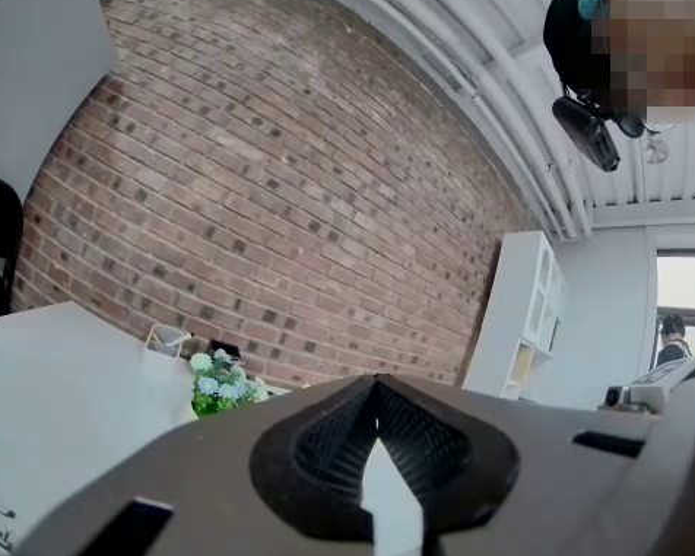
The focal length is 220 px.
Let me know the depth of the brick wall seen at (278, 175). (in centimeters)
Estimated at 46.0 cm.
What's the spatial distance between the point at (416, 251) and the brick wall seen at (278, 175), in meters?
About 0.455 m.
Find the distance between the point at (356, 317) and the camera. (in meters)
0.591 m from the camera.
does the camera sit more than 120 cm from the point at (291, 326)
no
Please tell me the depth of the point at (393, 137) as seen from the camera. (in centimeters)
Around 58.5 cm.
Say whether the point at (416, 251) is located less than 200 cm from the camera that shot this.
yes
